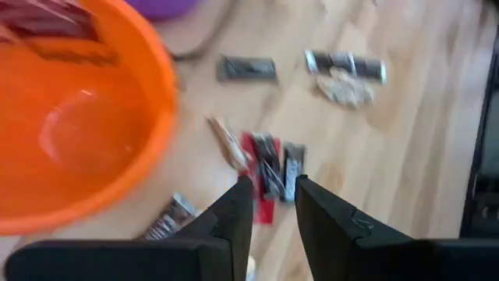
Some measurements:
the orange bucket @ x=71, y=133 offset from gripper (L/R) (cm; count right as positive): -20
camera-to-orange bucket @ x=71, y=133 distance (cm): 26
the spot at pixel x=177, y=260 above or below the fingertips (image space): below
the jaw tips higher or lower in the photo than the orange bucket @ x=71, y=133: lower
